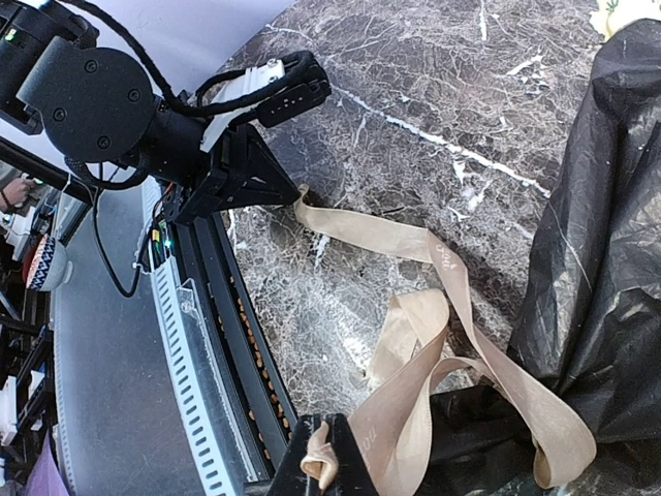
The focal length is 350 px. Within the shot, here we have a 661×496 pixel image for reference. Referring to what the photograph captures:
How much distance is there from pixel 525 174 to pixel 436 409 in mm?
166

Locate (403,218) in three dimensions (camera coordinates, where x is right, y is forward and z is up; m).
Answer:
(0.061, 0.256, 0.022)

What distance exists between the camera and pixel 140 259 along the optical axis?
43.2cm

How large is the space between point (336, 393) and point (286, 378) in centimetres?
4.5

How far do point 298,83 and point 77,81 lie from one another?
12.9cm

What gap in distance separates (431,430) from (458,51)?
0.313m

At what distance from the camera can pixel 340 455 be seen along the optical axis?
0.070m

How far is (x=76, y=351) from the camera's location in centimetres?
47.5

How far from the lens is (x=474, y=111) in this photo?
0.252 meters

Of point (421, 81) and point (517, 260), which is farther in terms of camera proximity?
point (421, 81)

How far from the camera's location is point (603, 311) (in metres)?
0.114

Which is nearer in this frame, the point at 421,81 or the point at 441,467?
the point at 441,467

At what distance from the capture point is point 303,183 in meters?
0.323

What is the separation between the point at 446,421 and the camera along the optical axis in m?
0.148

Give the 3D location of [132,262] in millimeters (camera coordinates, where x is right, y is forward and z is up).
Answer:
(-264, 448, -20)

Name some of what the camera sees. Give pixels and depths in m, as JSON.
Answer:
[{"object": "paper", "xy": [609, 207], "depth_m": 0.122}]

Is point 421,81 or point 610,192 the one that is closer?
point 610,192

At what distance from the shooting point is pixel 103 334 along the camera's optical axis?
1.430ft
